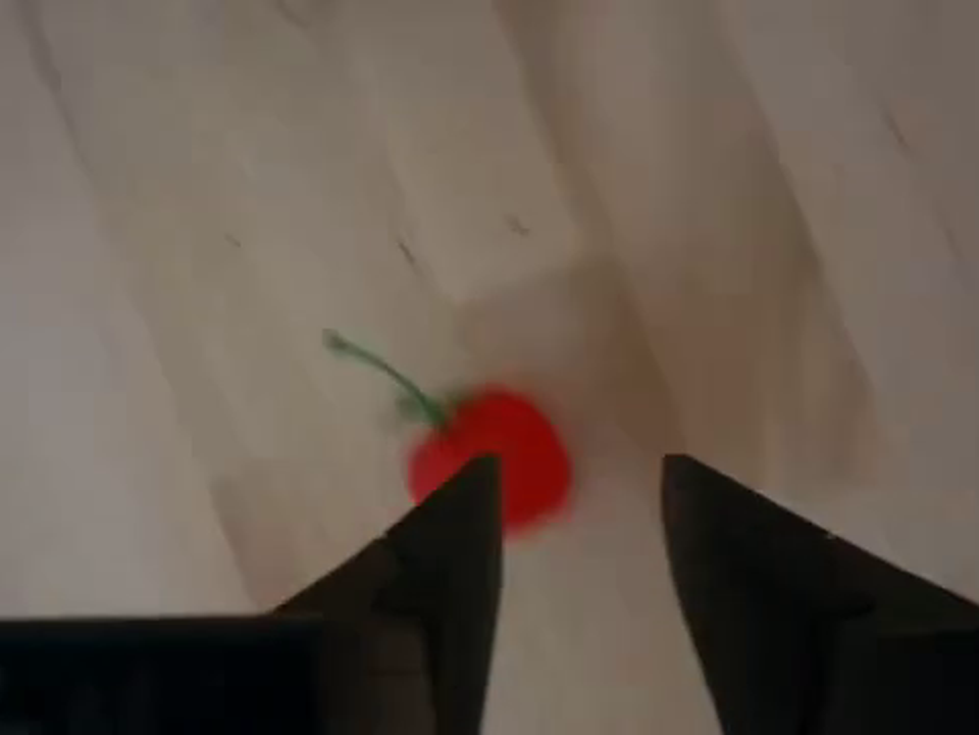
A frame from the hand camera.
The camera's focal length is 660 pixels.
Projected onto the approach axis, the distance from the fingertips to the red strawberry located at <492, 421> comes to 7 cm.
For the fingers to line up with the red strawberry located at <492, 421>, the hand should shift 2 cm to the left.
